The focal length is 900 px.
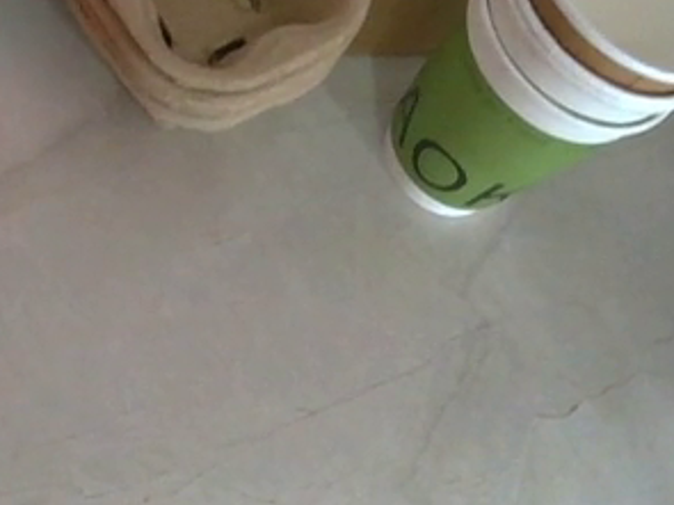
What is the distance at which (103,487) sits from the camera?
1.057 ft

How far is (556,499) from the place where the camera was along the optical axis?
1.299 ft

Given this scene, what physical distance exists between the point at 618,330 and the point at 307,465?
17.4cm

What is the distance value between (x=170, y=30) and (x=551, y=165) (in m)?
0.163

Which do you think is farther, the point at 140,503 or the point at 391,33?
the point at 391,33

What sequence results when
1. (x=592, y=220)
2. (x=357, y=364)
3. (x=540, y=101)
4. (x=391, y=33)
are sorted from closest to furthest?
(x=540, y=101) → (x=357, y=364) → (x=391, y=33) → (x=592, y=220)

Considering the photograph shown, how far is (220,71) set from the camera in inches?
12.77

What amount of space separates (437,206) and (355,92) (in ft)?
0.223

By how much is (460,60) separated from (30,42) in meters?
0.180

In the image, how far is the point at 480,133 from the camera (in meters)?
0.356

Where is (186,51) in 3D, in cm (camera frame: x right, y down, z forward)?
(-6.3, -8.3, 36.9)

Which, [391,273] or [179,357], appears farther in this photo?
[391,273]

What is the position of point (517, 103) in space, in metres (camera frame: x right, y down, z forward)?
(0.064, -0.053, 0.331)

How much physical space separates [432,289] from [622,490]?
0.400 ft

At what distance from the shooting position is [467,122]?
1.173 ft

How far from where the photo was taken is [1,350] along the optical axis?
12.76 inches

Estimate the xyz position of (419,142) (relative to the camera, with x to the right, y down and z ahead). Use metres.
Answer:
(0.034, -0.047, 0.389)

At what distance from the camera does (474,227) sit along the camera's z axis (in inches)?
16.94

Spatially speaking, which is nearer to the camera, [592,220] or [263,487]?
[263,487]

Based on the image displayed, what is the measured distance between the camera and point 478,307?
0.416 m

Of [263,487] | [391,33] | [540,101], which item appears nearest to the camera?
[540,101]

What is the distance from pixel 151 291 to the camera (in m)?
0.356
